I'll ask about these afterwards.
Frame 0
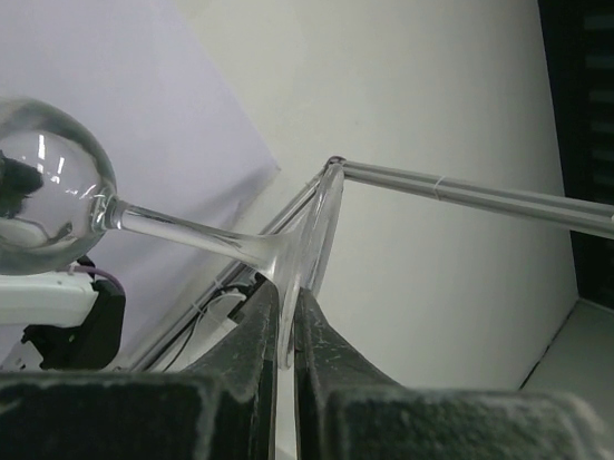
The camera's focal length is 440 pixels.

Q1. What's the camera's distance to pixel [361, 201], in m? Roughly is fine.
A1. 1.2

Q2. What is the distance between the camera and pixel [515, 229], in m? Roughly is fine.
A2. 1.8

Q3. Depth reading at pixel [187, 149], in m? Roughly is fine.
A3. 0.9

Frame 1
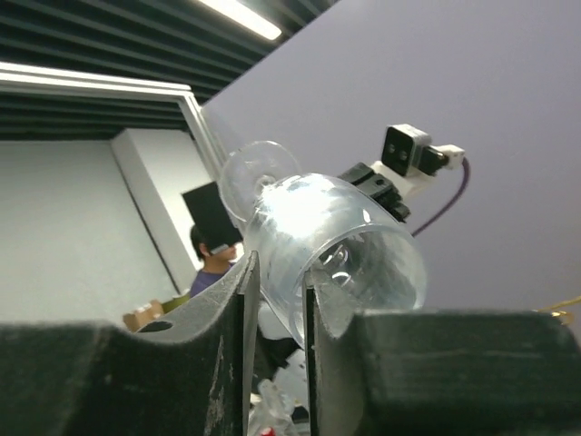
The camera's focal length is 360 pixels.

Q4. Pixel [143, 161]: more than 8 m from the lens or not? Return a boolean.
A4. False

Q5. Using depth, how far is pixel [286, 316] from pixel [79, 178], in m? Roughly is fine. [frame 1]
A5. 3.9

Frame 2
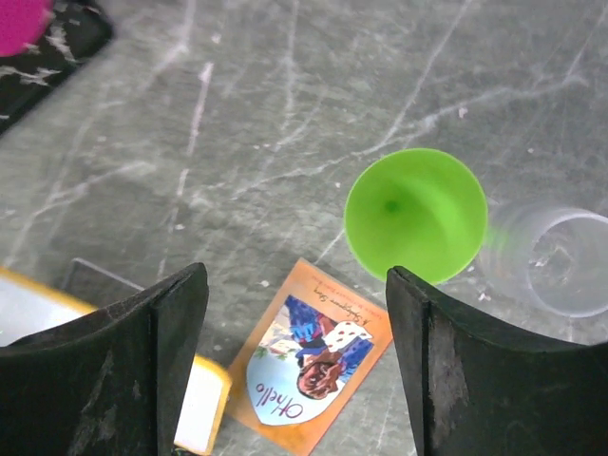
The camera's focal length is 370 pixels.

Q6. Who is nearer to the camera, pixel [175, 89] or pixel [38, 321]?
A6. pixel [38, 321]

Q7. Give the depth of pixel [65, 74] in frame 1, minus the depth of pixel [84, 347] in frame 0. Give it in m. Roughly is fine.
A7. 0.2

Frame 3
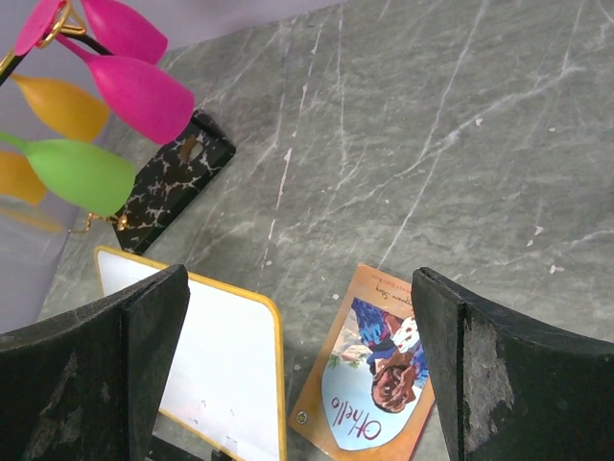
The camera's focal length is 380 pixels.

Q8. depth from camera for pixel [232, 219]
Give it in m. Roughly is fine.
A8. 0.6

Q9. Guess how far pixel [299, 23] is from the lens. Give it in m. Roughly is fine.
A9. 0.7

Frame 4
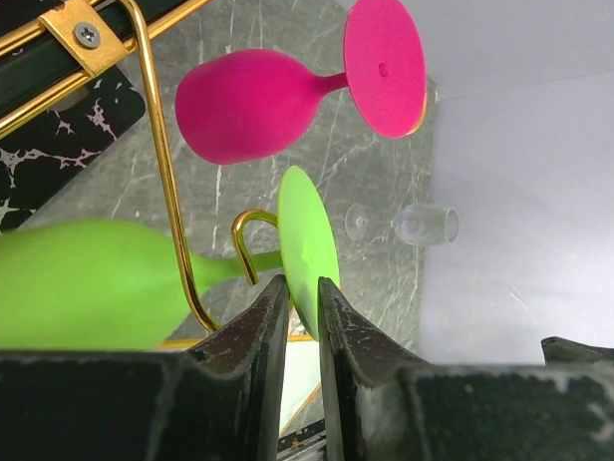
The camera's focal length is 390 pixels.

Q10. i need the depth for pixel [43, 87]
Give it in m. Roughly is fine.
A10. 0.1

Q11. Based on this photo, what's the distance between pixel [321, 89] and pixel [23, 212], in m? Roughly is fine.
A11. 0.3

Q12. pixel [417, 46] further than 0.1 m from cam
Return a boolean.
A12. True

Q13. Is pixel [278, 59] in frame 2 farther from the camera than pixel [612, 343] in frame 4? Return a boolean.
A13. False

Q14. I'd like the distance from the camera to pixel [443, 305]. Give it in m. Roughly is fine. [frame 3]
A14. 0.1

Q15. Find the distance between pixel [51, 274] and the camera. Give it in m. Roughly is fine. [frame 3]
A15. 0.8

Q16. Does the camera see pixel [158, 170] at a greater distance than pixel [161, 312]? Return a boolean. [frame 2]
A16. True

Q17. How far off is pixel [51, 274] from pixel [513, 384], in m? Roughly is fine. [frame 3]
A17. 0.9

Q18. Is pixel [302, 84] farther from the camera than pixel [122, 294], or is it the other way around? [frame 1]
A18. pixel [122, 294]

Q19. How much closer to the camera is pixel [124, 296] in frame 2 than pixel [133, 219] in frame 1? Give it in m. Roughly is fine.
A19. 3.3

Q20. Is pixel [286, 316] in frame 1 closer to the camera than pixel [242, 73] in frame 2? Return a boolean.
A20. True

